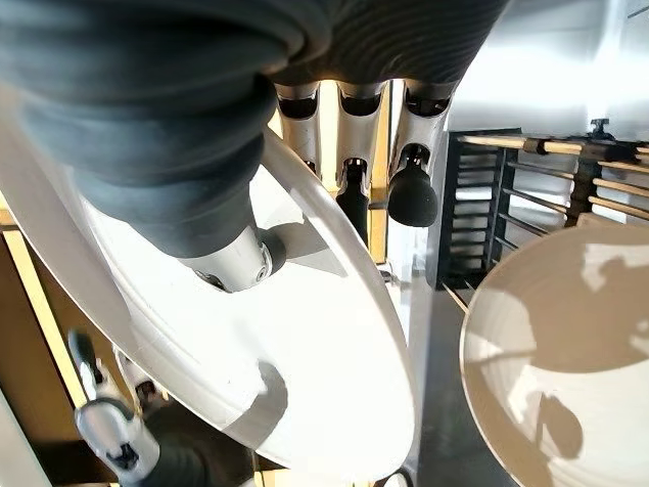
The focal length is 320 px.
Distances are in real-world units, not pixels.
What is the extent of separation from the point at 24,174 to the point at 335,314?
15.5 centimetres

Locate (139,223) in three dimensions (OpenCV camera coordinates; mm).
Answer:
(-34, -4, 59)

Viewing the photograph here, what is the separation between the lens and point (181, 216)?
58 mm

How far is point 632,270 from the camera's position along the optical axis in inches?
8.44

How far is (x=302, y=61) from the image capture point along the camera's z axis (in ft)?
0.194

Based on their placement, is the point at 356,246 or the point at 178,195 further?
the point at 356,246

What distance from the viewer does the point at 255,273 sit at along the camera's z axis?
0.295 feet

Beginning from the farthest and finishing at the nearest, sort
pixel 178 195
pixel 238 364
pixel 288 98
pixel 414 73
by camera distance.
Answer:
pixel 238 364
pixel 288 98
pixel 414 73
pixel 178 195

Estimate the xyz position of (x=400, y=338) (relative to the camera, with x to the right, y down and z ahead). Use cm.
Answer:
(2.0, 2.6, 8.7)

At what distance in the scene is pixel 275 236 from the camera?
4.97 inches

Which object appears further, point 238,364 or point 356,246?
point 238,364

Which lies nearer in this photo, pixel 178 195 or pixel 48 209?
pixel 178 195

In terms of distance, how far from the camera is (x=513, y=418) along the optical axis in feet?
0.795

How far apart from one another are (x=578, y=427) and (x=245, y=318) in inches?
9.33

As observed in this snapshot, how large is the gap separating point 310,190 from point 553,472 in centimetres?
26.9

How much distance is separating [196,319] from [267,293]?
6.9 cm

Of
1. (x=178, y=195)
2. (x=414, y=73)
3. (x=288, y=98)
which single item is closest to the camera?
(x=178, y=195)

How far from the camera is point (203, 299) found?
19.4cm

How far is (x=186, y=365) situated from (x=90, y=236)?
0.327 feet

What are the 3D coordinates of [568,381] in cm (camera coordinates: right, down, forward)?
(17.4, 9.9, 23.6)

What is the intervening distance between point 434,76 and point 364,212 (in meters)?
0.059

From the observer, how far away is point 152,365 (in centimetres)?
20.5

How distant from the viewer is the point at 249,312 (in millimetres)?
183
